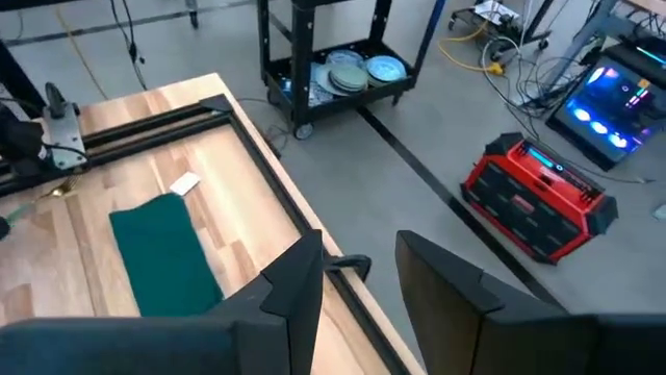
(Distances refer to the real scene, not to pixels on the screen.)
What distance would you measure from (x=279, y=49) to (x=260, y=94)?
20.84 inches

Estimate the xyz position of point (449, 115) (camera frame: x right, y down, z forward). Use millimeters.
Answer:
(762, -468, 2167)

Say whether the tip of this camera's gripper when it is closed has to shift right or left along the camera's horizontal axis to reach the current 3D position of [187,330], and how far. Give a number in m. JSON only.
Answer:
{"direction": "left", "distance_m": 0.025}

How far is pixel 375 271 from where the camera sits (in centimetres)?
146.1

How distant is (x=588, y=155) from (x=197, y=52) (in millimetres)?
2592

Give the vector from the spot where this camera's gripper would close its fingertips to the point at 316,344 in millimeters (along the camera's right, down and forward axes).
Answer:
(-31, 215, 395)

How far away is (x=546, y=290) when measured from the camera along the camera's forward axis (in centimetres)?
148.6

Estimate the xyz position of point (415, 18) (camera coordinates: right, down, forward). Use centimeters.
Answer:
(70.8, -140.5, 278.7)

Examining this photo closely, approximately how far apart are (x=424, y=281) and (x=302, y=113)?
1661 millimetres

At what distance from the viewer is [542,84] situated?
2416 mm

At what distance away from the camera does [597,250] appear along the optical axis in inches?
64.71

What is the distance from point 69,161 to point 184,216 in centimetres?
24.9

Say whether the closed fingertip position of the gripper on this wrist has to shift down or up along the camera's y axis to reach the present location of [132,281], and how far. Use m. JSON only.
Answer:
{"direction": "down", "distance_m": 0.129}

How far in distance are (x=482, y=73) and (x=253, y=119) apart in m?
1.731

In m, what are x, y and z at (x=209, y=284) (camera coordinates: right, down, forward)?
(-0.192, 0.154, 0.538)

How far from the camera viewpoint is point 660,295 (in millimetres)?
1528

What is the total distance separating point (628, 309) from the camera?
1465 mm

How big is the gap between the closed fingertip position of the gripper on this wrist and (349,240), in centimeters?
145.0

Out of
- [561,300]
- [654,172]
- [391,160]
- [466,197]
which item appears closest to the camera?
[561,300]

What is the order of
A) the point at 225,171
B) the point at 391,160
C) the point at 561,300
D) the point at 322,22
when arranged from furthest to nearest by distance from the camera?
the point at 322,22, the point at 391,160, the point at 561,300, the point at 225,171

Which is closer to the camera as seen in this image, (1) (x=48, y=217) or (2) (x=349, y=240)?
(1) (x=48, y=217)

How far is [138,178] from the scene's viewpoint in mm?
650

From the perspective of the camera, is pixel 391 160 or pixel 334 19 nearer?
pixel 391 160

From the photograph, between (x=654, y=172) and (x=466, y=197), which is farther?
(x=654, y=172)

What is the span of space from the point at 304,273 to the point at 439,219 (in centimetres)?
168.7

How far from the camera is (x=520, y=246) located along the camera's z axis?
157.9cm

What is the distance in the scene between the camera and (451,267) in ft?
0.256
